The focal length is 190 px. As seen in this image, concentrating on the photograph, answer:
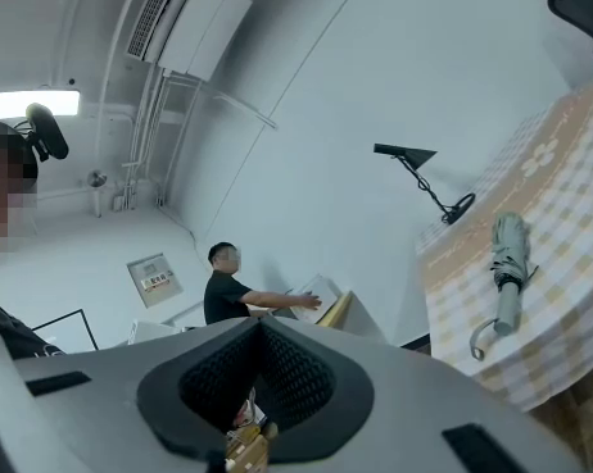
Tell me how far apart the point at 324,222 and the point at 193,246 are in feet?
5.860

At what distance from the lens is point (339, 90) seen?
1.141 m

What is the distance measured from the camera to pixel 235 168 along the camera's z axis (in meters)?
1.738

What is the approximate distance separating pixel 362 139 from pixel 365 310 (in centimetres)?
125.1

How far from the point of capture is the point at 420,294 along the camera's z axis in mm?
1257

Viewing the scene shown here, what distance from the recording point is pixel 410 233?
1207 millimetres

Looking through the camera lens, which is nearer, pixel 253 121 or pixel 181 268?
pixel 253 121

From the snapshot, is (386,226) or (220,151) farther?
(220,151)

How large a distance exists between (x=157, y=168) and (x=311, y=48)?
7.286 ft

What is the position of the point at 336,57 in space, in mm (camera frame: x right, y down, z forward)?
(339, -1238, 1059)

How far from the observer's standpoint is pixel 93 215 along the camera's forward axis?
1613 millimetres

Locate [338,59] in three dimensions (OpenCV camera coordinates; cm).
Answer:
(34.5, -121.5, 106.3)

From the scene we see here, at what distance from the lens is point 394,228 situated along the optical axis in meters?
1.247

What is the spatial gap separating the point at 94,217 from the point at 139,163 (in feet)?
3.096

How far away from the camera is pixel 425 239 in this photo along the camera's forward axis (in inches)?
38.10

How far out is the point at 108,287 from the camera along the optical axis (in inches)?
54.92

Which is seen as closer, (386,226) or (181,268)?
(386,226)

